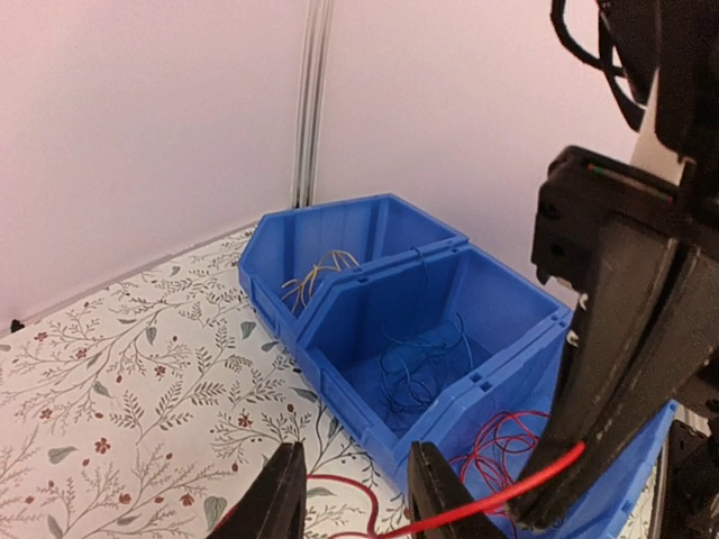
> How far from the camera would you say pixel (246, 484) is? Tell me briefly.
Estimated at 278 mm.
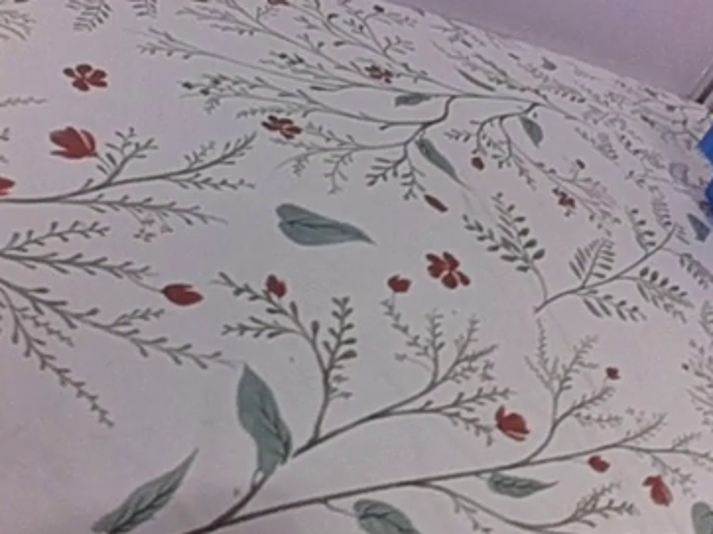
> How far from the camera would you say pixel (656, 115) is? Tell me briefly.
Estimated at 490 mm.
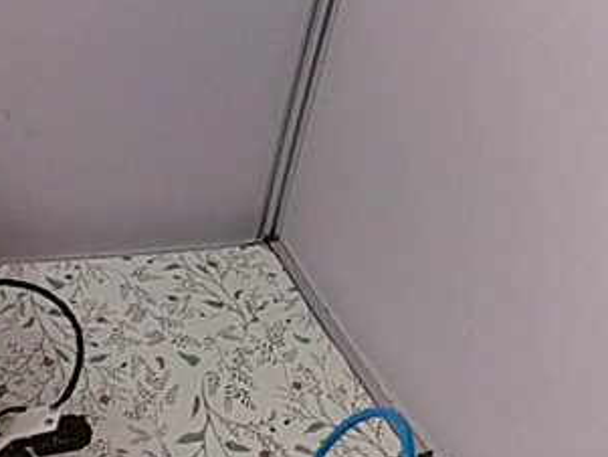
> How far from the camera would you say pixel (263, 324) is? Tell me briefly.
Estimated at 977 mm.
